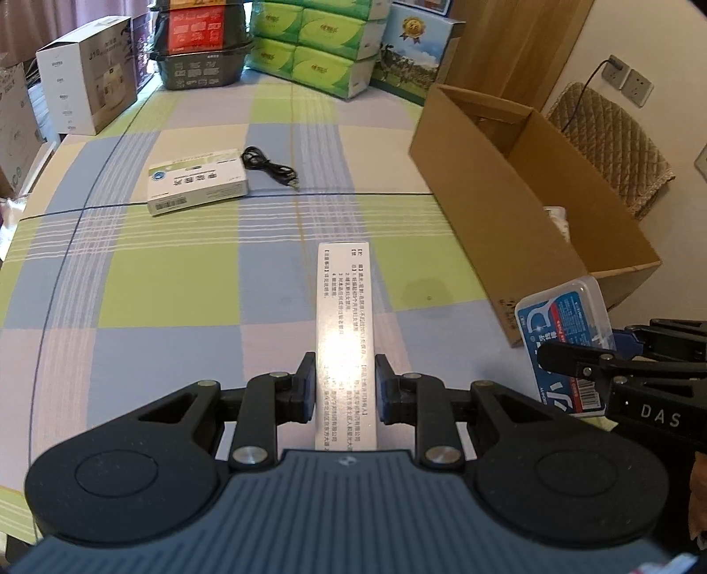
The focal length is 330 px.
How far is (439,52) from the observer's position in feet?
1.668

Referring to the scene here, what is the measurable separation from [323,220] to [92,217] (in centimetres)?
29.7

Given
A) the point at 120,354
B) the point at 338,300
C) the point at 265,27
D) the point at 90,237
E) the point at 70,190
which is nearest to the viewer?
the point at 338,300

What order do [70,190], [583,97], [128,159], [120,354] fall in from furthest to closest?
[583,97]
[128,159]
[70,190]
[120,354]

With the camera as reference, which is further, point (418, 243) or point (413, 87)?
point (413, 87)

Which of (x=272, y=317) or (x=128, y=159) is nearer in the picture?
(x=272, y=317)

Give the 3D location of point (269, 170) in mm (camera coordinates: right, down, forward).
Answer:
(-100, -143, 398)

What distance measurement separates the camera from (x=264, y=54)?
0.554 m

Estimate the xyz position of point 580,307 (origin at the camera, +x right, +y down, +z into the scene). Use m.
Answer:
(0.132, 0.015, 0.153)

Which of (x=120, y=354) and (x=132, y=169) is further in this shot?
(x=132, y=169)

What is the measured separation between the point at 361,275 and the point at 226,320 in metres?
0.178

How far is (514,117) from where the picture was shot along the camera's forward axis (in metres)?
0.450

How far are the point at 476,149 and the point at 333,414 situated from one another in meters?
0.323

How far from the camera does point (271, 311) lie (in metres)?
0.299

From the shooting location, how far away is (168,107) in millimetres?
470

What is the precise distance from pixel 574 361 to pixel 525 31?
0.939 m

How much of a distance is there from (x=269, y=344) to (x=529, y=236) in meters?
0.260

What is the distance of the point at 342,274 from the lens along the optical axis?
0.156 metres

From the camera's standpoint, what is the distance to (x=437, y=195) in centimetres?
43.3

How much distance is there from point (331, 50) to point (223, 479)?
2.088ft

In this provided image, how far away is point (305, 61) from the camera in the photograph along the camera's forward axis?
531 mm

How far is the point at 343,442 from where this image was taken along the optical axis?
124 mm

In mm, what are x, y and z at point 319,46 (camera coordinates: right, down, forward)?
(-53, -435, 497)
